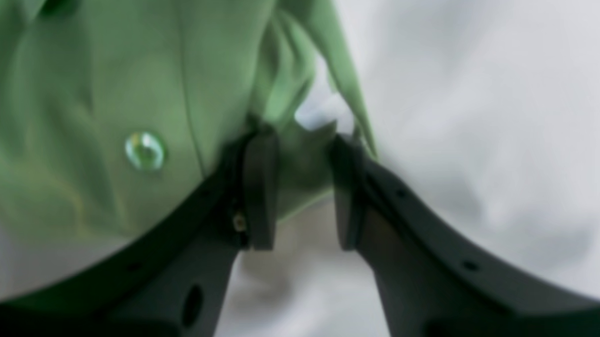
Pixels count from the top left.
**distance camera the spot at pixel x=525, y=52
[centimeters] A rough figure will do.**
Estimated at 11 cm.

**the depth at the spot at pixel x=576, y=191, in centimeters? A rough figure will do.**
Estimated at 10 cm.

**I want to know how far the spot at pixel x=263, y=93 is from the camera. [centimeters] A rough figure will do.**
Roughly 11 cm from the viewpoint.

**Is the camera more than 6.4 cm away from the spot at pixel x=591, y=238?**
yep

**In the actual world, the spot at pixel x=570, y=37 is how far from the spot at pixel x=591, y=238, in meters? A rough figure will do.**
Estimated: 0.08 m.

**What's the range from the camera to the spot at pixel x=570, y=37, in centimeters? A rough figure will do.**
I'd say 11 cm.

